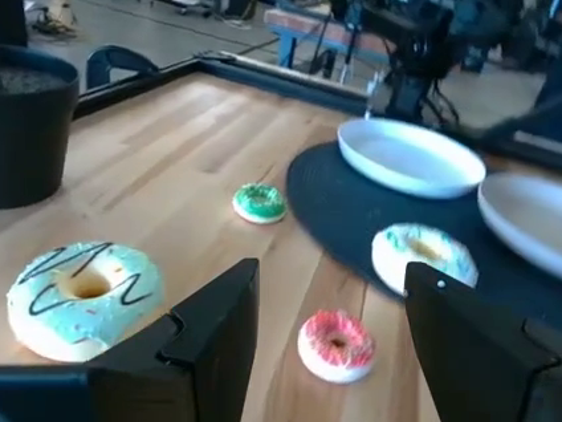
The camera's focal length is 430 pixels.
Prompt: Assuming the lens faces south, is the mint donut seen at (260,205) west or east of the frosted donut seen at (89,288)?
Response: west

Prompt: If y coordinates were measured upward from the bottom edge of the photo, which of the mint donut seen at (260,205) or the frosted donut seen at (89,288) would have the smaller y?
Response: the frosted donut

Prompt: If the mint donut seen at (260,205) and the frosted donut seen at (89,288) swapped places, would the mint donut seen at (260,205) end up closer to the camera than it is now?
Response: yes

Prompt: To centre the frosted donut seen at (89,288) in the next shot, should the wrist yaw left or right?
Response: left

